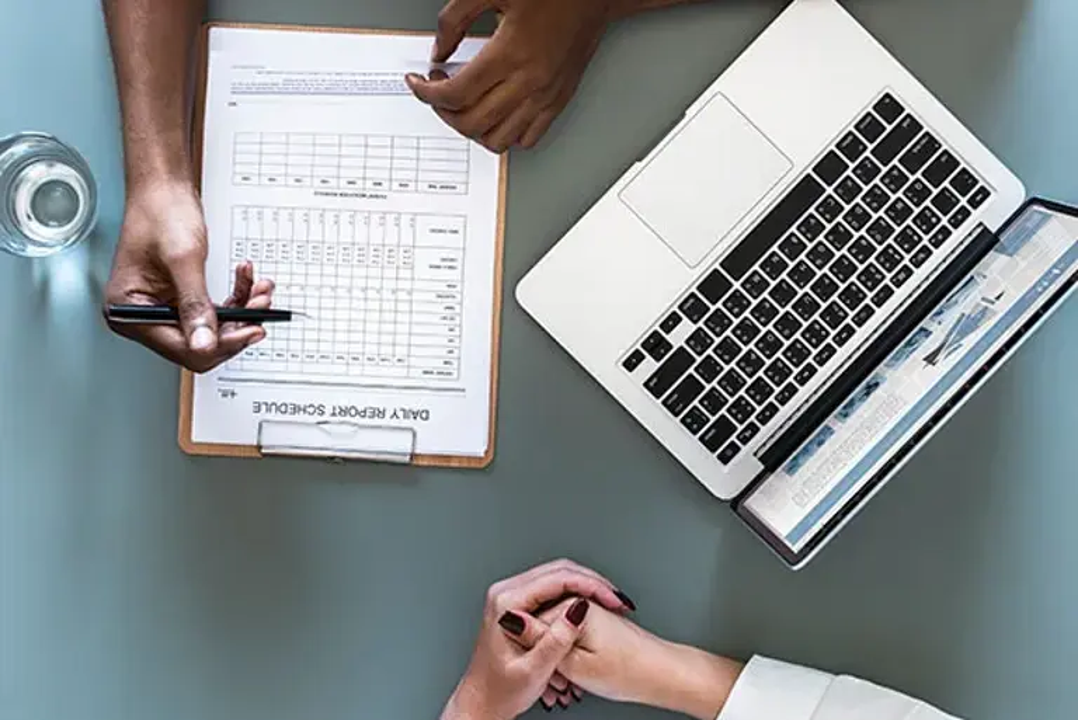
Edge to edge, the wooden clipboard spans 0.27 metres.
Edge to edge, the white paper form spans 0.21 metres.
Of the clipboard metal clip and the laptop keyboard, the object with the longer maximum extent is the laptop keyboard.
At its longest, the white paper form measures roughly 0.31 metres.
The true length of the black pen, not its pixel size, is 0.14 metres.
